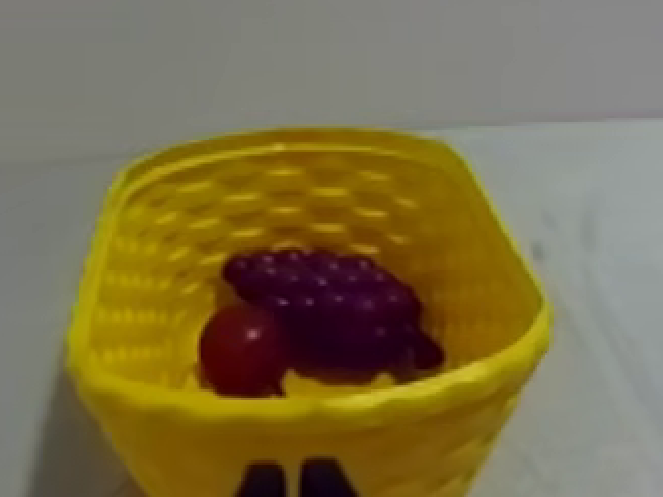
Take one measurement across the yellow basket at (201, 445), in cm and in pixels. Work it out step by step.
True size ≈ 18.2 cm
Edge pixels: (67, 334), (550, 339)
Apparent size = √((550 − 67)² + (339 − 334)²) = 483 px
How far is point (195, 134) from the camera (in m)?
0.674
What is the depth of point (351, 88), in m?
0.653
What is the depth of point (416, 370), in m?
0.402
